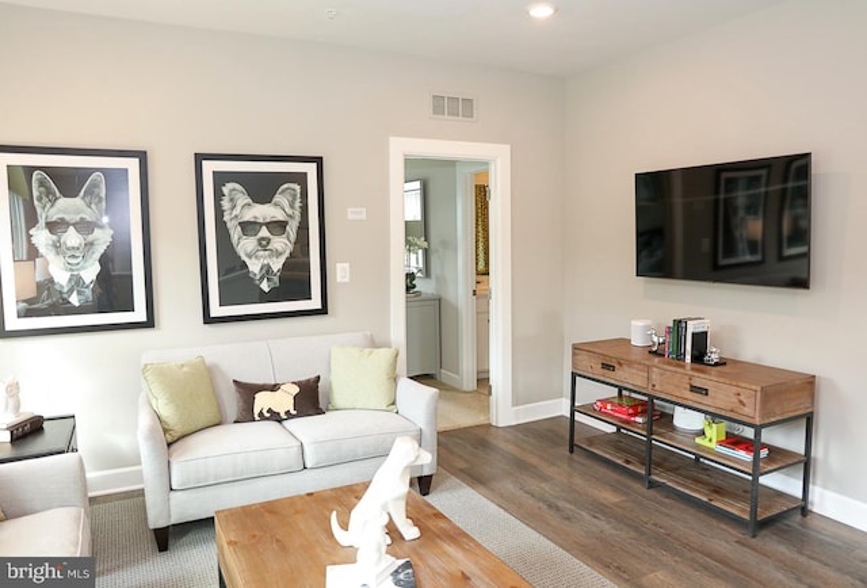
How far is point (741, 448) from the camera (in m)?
3.283
